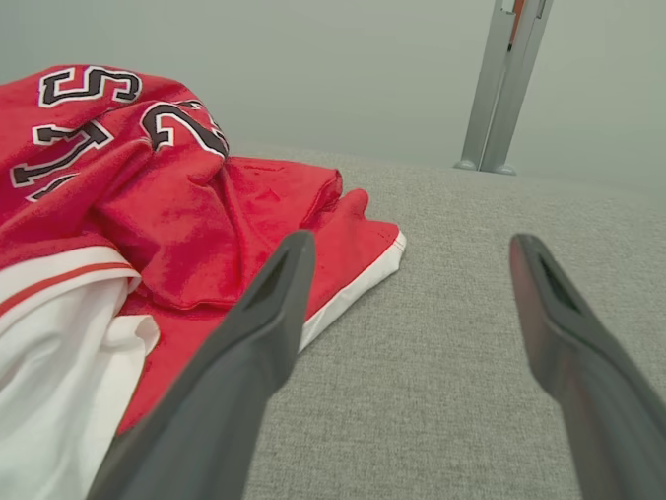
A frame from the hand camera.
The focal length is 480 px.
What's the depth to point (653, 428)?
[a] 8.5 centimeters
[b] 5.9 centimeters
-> [b] 5.9 centimeters
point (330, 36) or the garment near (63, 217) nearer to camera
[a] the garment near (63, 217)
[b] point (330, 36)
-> [a] the garment near (63, 217)
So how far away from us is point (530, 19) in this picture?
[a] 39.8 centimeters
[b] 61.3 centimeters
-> [b] 61.3 centimeters
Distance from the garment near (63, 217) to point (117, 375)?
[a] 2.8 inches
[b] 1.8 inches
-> [a] 2.8 inches
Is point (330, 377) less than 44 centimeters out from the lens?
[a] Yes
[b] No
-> [a] Yes
